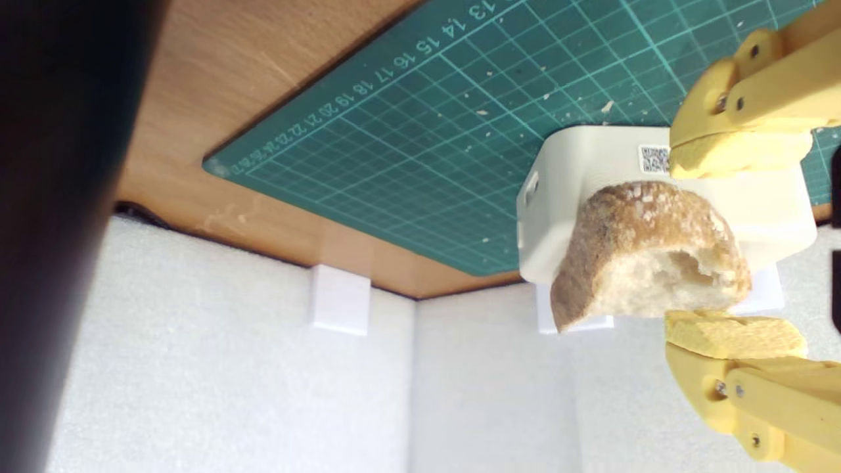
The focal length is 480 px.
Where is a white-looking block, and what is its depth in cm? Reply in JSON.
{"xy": [340, 294], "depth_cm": 50.8}
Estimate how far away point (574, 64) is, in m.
0.212
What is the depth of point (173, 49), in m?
0.222
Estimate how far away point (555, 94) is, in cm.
23.2
